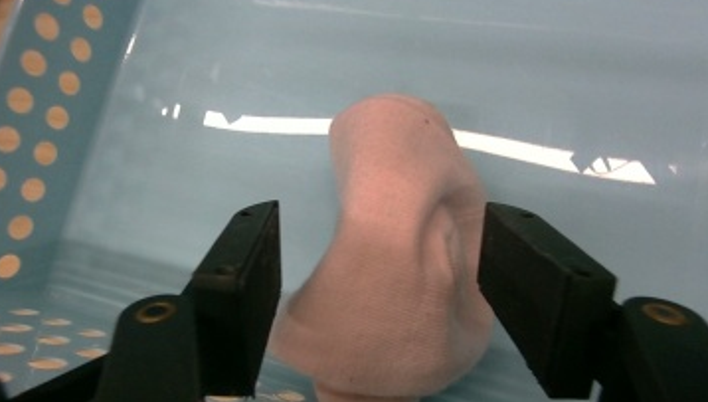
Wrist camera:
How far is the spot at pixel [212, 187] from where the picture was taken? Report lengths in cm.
17.3 centimeters
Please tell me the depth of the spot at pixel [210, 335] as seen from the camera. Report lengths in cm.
7.0 centimeters
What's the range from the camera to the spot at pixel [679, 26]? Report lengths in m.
0.155 meters
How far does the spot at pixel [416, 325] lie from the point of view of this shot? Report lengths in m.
0.099 meters
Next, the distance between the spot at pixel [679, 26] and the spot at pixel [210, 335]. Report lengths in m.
0.183 meters
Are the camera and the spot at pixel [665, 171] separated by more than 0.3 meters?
nope
